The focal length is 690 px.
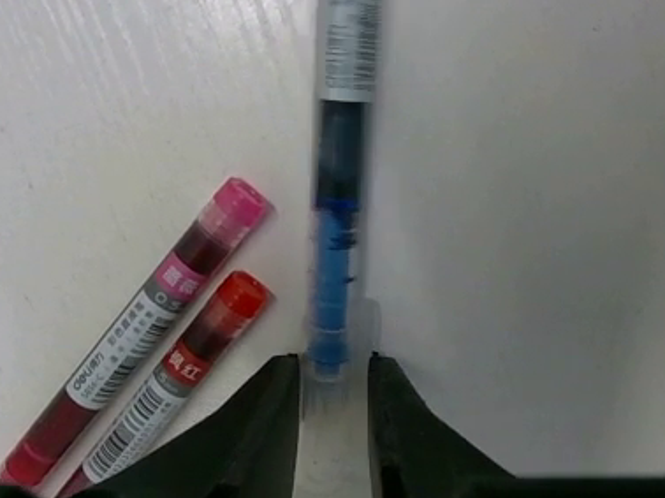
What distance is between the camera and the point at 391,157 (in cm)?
13.3

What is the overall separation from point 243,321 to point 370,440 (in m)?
0.039

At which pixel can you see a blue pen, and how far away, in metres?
(340, 131), 0.130 metres

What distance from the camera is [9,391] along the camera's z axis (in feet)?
0.509

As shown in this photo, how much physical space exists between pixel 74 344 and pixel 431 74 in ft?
0.307

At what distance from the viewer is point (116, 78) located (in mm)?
133

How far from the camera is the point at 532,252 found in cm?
13.7

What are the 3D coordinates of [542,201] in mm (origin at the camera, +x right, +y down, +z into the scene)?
(41, -9, 134)

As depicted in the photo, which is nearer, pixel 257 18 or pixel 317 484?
pixel 257 18

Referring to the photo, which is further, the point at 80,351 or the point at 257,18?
the point at 80,351

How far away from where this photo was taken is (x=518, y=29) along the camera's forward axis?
125 mm

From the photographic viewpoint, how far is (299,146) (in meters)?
0.134

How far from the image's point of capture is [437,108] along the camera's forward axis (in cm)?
13.0

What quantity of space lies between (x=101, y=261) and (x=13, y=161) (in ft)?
0.084

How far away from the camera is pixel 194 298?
145 millimetres

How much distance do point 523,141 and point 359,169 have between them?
3.2 centimetres

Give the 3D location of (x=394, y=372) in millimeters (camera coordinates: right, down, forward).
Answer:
(12, 24, 131)
